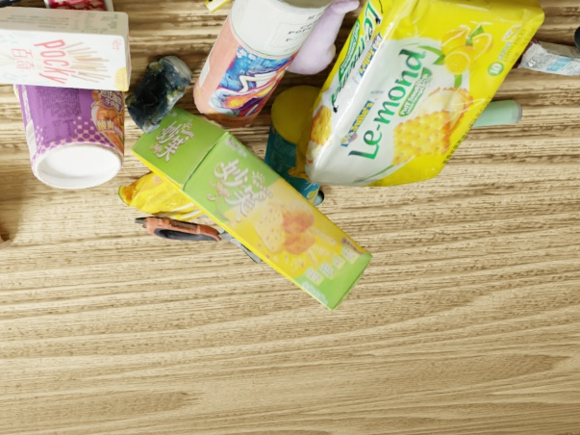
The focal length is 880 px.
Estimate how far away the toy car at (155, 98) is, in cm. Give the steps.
Opposite edges: (182, 60), (132, 120)
True span: about 7.6 cm
Span in the image = sqrt((182 - 132)^2 + (120 - 60)^2) = 78 px
Distance from the camera = focal length * true span / span in the image = 880 * 7.6 / 78 = 85.7 cm
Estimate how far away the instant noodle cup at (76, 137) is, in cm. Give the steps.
Opposite edges: (25, 137), (123, 137)
True span: about 9.2 cm
Span in the image = 123 - 25 = 98 px
Distance from the camera = focal length * true span / span in the image = 880 * 9.2 / 98 = 82.6 cm
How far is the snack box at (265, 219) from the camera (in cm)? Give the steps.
Opposite edges: (160, 125), (355, 285)
True span: about 24.8 cm
Span in the image = sqrt((355 - 160)^2 + (285 - 125)^2) = 252 px
Distance from the camera = focal length * true span / span in the image = 880 * 24.8 / 252 = 86.6 cm
